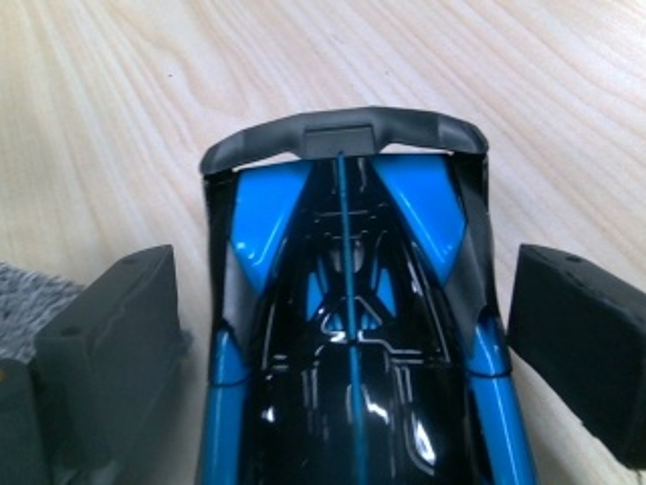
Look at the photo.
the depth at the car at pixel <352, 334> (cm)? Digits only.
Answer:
7.6
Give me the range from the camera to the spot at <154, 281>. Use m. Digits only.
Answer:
0.078
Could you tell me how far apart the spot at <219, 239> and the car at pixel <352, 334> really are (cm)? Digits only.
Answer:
3.5
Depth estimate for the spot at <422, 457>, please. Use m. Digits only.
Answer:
0.069
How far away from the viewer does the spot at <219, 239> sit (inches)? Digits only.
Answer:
3.6
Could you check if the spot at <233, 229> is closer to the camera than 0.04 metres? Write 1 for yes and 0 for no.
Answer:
0
